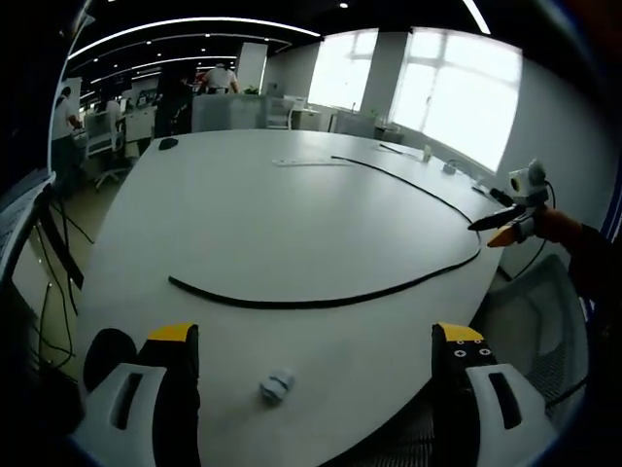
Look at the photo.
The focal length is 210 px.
depth of the spot at pixel (451, 314)
In cm, please. Answer in a sentence.
The camera is separated from the spot at pixel (451, 314) by 24.4cm.
Quick one: the spot at pixel (411, 198) nearer the lens than the spot at pixel (311, 314)? Yes or no?
no
Let me check the distance from the spot at pixel (411, 198) to the spot at pixel (283, 133). In cm, please. Answer in a sentence.
From the spot at pixel (411, 198) to the spot at pixel (283, 133) it is 77.8cm.
Does the spot at pixel (283, 133) appear closer to the camera than the spot at pixel (405, 353) in this picture? Yes or no?
no
Taking 40cm as the threshold, is the spot at pixel (188, 321) beyond it from the camera? Yes or no?
no
Please tell me the depth of the spot at pixel (257, 75) as seen from the camera. In cm, please. Answer in a sentence.
Measured from the camera, the spot at pixel (257, 75) is 456.3cm away.
Determine the distance from the spot at pixel (405, 353) to the spot at pixel (257, 75). In cm, please. Answer in a sentence.
Taking depth into account, the spot at pixel (405, 353) and the spot at pixel (257, 75) are 682.1cm apart.
